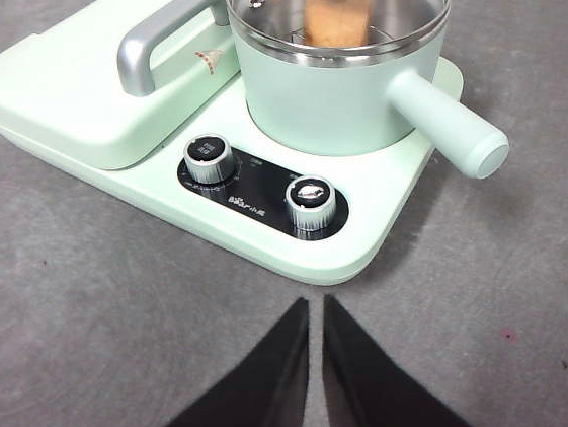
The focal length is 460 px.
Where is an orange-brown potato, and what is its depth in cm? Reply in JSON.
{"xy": [337, 14], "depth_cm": 32.1}
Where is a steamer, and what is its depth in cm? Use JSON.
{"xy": [331, 92], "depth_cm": 30.2}
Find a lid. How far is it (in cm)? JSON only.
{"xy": [387, 6], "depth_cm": 36.8}
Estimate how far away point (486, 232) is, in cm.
36.8
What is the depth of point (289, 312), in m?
0.110
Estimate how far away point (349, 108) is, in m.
0.312
